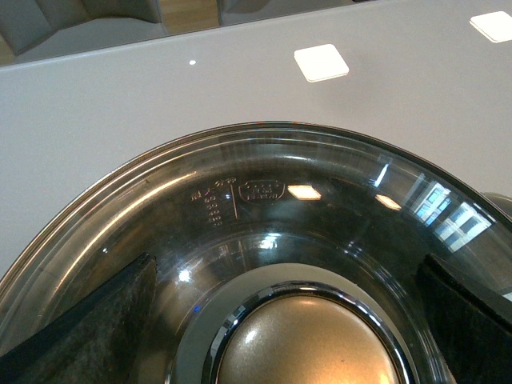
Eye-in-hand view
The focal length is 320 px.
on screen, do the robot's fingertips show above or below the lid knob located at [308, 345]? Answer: above
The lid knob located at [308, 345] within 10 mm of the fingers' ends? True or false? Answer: false
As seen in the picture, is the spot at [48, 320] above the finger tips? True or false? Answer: false
